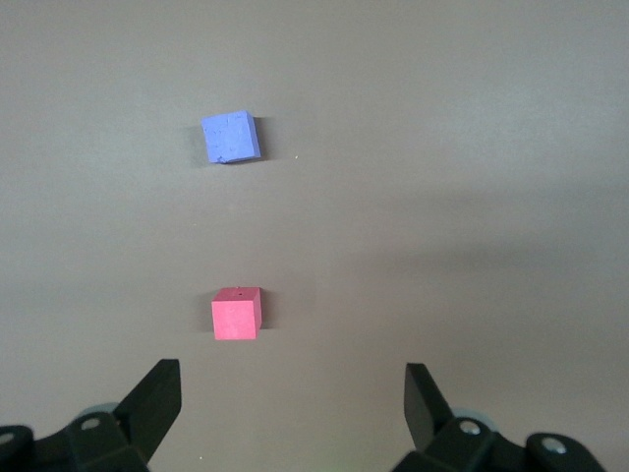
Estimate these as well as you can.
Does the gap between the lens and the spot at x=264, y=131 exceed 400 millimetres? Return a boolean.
true
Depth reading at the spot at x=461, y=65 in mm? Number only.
531
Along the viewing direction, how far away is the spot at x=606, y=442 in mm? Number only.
640
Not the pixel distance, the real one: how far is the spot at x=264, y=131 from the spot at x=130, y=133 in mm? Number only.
195
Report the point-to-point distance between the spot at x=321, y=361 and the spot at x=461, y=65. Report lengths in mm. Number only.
490
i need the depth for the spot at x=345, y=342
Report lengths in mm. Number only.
609
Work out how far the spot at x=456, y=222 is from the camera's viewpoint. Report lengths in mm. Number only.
573
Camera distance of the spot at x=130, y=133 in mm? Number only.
548
